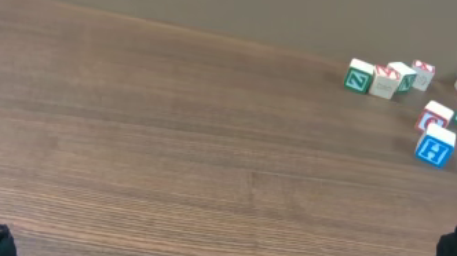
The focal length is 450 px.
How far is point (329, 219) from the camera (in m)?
0.36
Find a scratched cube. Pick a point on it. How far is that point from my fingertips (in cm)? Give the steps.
Where the fingertips would meet: at (230, 248), depth ≈ 9.5 cm
Scratched cube: at (434, 150), depth ≈ 46.1 cm
Ahead = object depth - fingertip depth = 46.1 - 9.5 = 36.6 cm
Right of the fingertips ≈ 20.7 cm
Down from the fingertips ≈ 2.9 cm
Distance = sqrt(ahead^2 + right^2 + down^2) = sqrt(36.6^2 + 20.7^2 + 2.9^2) = 42.1 cm
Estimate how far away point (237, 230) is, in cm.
32.4
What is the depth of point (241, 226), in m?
0.33
